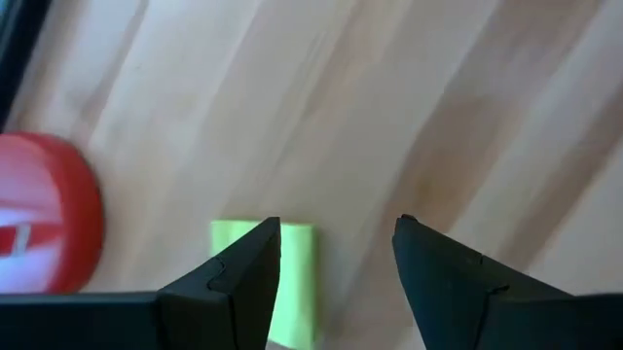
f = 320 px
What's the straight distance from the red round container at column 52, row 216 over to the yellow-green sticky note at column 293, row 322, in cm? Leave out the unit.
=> 18.8
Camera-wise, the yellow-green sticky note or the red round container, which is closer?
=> yellow-green sticky note
